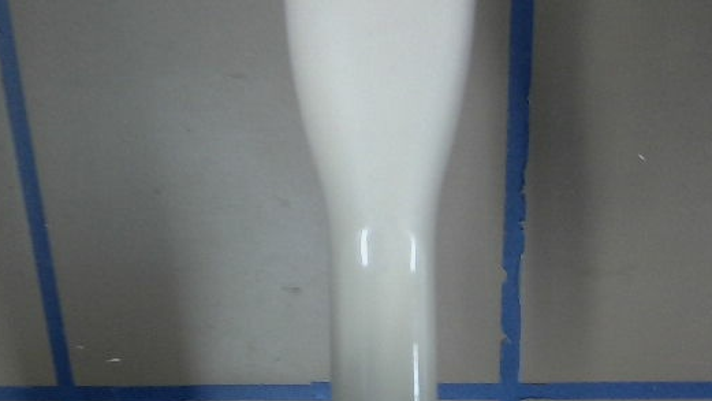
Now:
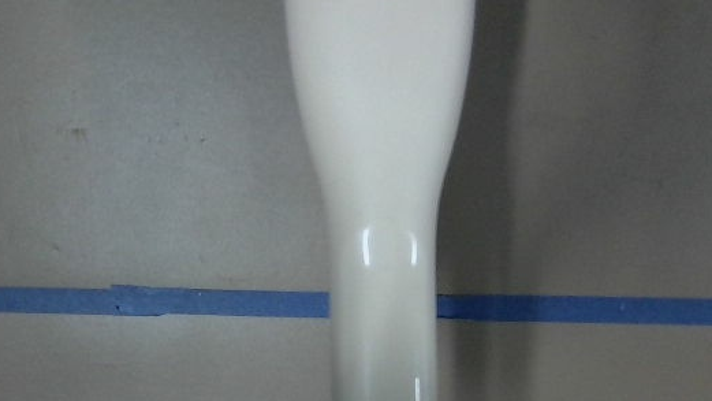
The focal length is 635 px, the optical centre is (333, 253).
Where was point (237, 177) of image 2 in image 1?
hidden
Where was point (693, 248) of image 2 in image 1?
[699, 349]
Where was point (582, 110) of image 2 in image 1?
[617, 267]
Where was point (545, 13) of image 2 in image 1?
[590, 212]
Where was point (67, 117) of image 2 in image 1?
[291, 281]
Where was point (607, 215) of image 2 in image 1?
[639, 330]
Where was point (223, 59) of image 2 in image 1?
hidden
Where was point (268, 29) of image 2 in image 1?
hidden
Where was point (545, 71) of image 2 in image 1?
[592, 245]
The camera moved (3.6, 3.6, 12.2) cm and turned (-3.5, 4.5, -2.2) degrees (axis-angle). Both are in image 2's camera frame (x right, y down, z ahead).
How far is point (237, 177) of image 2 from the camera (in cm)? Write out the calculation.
Match in image 1: hidden, so can't triangulate
Depth ≈ 20.4 cm
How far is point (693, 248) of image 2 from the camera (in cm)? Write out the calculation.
Match in image 1: (699, 349)
Lens distortion: small
Without the rotation = (699, 349) rotated by (3.5, -4.5, 2.2) degrees = (630, 319)
Disparity in y = 319 - 248 = 71 px
Pixels from centre = 319 - 253 = 66 px
Depth = (focal length * move down - pixels from centre * move ahead) / disparity = (635 * 3.6 - 66 * 12.2) / 71 = (2286 - 805.2) / 71 = 1480.8 / 71 = 20.9 cm
